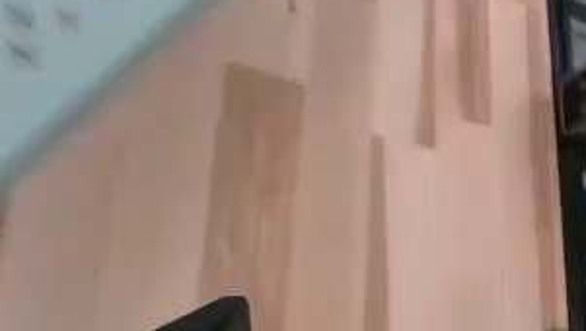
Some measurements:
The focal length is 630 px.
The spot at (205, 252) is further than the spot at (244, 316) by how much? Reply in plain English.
0.235 m more distance.

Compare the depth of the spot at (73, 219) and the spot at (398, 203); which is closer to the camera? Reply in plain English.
It's the spot at (73, 219).

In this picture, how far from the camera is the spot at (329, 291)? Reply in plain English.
Depth: 0.353 m.

